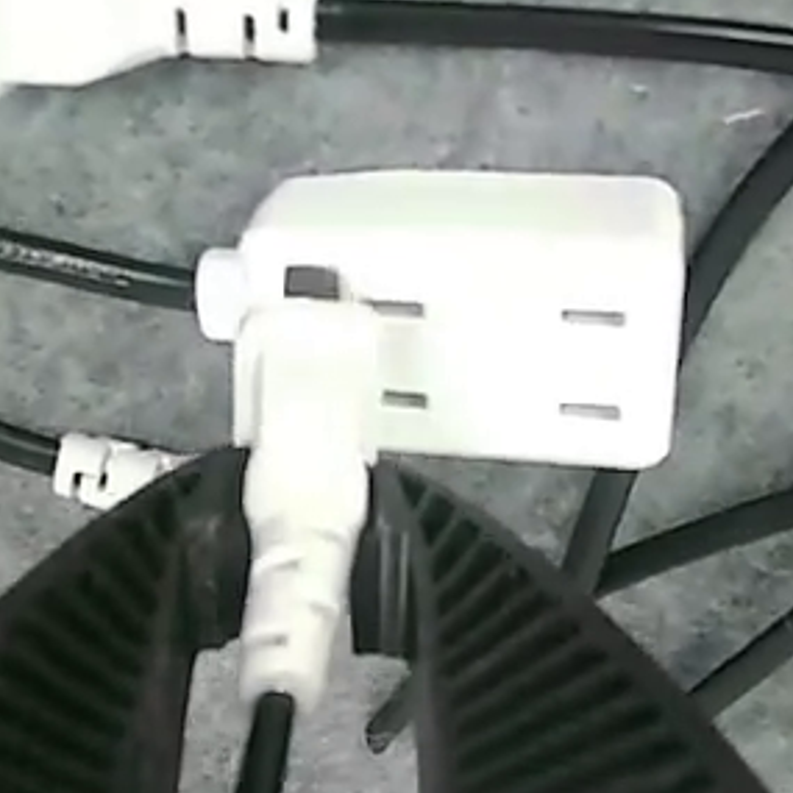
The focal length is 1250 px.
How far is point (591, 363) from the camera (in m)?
0.144
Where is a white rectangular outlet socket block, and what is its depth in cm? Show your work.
Pixel: (524, 293)
Edges: (433, 455), (447, 175)
Size in the image = √((447 - 433)² + (455 - 175)²) = 280 px
Physical size ≈ 3.4 cm
Distance = focal length × physical size / size in the image = 1250 × 3.4 / 280 = 15.2 cm
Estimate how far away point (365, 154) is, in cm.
15.4
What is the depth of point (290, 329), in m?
0.136
